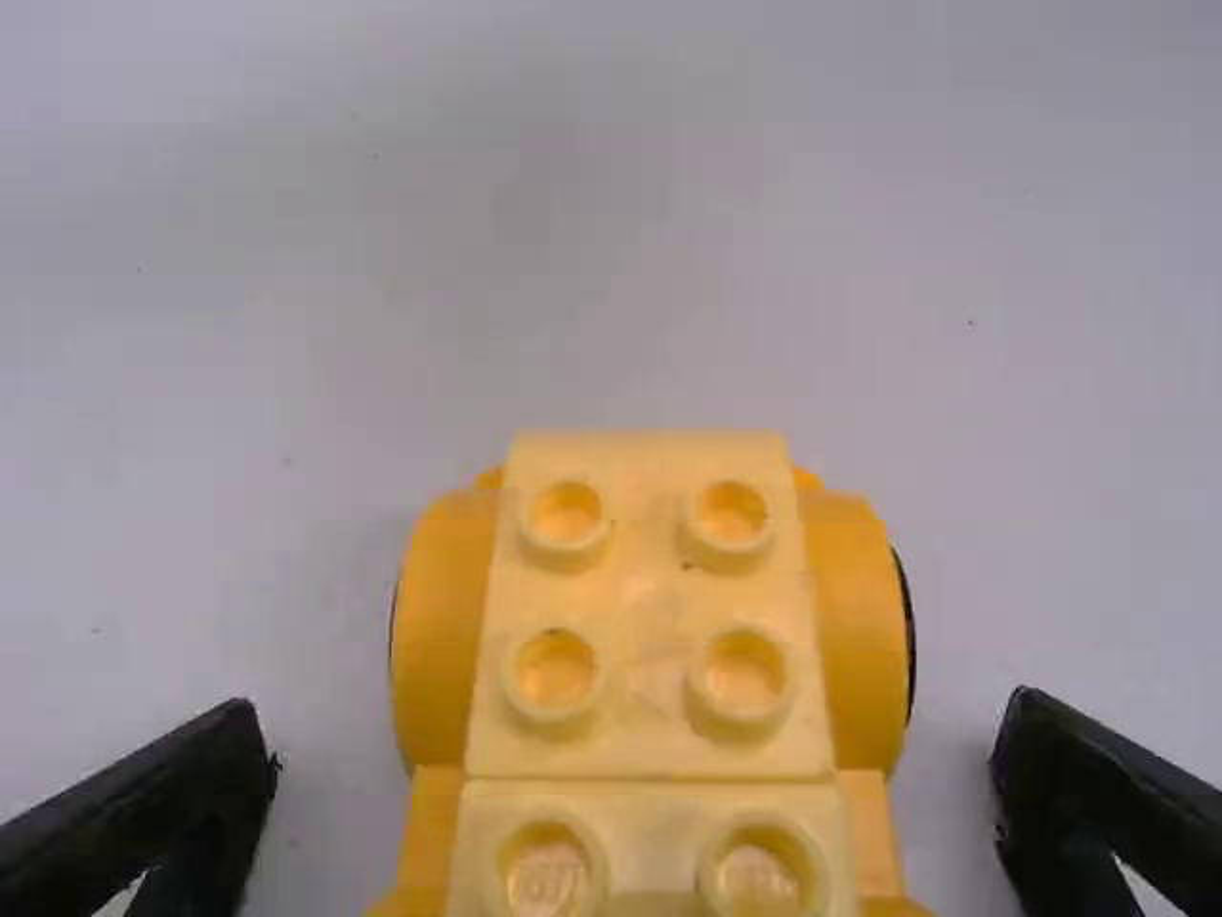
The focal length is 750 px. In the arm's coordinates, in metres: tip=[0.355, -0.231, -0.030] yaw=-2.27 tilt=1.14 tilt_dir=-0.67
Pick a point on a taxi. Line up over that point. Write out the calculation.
Taxi: at (650, 648)
Where the gripper would land: (631, 736)
Offset right in the image ≈ 0.004 m
Offset up in the image ≈ -0.002 m
Image right, in the arm's axes = (cos(yaw), sin(yaw)) = (cos(-2.27), sin(-2.27)) = (-0.644, -0.765)
Image up, in the arm's axes = (-sin(yaw), cos(yaw)) = (0.765, -0.644)
Move = offset right * image right + offset up * image up = 0.004 * (-0.644, -0.765) + (-0.002) * (0.765, -0.644) = (-0.004, -0.002) m
Goal = tip + move = (0.355, -0.231) + (-0.004, -0.002) = (0.351, -0.233) m
Distance to move = sqrt((-0.004)^2 + (-0.002)^2) = 0.004 m
Lined up already (within 0.02 m)? 0.004 < 0.02, so yes
